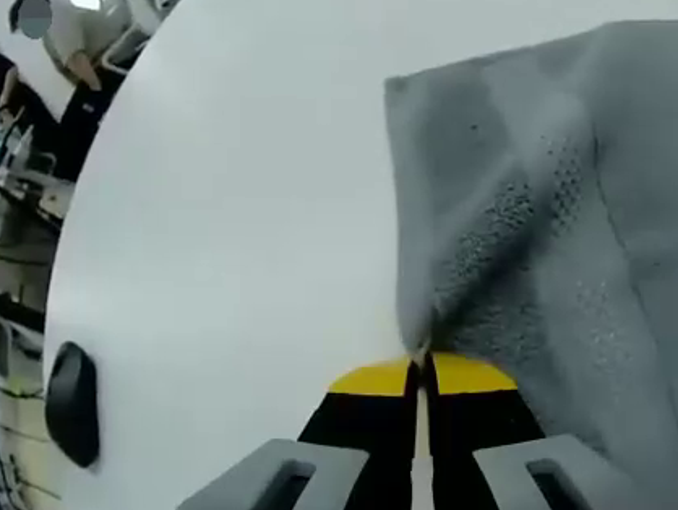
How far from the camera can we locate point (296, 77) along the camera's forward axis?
0.783ft

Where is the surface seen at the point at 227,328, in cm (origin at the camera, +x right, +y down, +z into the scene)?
(-6.1, 4.0, 17.6)

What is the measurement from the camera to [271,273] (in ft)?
0.579

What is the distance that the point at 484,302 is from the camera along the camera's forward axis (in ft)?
0.413

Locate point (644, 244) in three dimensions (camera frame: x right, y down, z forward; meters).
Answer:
(0.127, 0.000, 0.103)

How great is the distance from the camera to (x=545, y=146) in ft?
0.426

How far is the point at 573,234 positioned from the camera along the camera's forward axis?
12.0 cm

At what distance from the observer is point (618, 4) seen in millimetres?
146

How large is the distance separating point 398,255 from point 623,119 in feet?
0.442

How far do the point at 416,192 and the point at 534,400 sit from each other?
0.107 m

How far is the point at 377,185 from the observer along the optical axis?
17.0cm

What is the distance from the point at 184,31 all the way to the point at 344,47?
41.7 cm

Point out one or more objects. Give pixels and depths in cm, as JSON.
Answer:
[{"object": "towel", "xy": [662, 241], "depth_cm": 9.8}]

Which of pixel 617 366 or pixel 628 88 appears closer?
pixel 617 366

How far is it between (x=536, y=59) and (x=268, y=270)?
19.7 centimetres

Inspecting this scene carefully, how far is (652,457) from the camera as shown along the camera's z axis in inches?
2.77

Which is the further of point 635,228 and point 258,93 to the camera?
point 258,93

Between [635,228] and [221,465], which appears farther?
[221,465]
